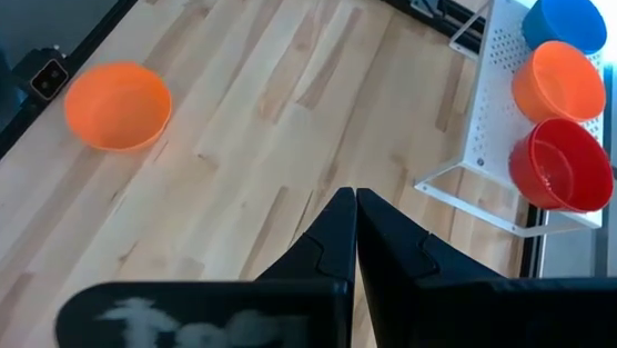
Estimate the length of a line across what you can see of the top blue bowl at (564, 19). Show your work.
Actual size ≈ 11.8 cm
Edges: (528, 15), (604, 22)
Size in the image = sqrt((604 - 528)^2 + (22 - 15)^2) = 76 px
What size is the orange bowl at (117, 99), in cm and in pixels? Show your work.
Actual size ≈ 11.1 cm
Edges: (118, 63), (118, 150)
Size in the image = 150 - 63 = 87 px
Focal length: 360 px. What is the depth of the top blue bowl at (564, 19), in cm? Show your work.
Depth = focal length * actual size / size in the image = 360 * 11.8 / 76 = 55.9 cm
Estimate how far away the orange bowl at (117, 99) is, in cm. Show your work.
Depth = focal length * actual size / size in the image = 360 * 11.1 / 87 = 45.9 cm
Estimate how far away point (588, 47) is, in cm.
53.1
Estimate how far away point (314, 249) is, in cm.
6.9
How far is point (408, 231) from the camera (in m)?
0.077
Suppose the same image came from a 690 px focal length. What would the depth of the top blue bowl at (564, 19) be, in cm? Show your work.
Depth = focal length * actual size / size in the image = 690 * 11.8 / 76 = 107.1 cm
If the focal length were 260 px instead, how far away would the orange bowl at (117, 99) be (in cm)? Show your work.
Depth = focal length * actual size / size in the image = 260 * 11.1 / 87 = 33.2 cm
